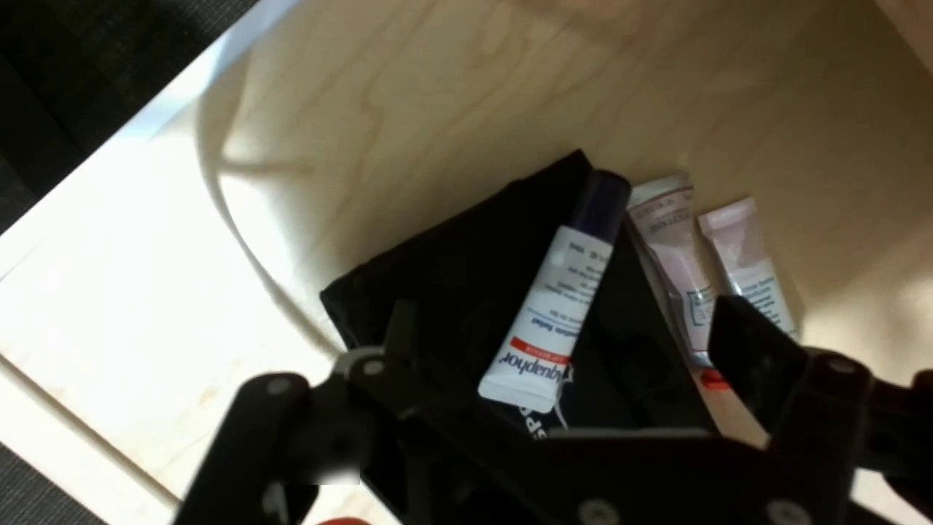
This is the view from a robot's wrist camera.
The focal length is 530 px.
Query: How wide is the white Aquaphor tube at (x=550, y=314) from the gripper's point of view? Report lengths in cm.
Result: about 2.0cm
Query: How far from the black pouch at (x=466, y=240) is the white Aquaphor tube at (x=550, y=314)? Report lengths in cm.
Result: about 3.7cm
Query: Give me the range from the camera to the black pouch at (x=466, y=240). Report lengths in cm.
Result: about 18.1cm
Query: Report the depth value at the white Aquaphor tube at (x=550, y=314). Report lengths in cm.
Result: about 17.4cm
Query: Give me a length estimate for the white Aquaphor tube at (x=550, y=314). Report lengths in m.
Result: about 0.085m
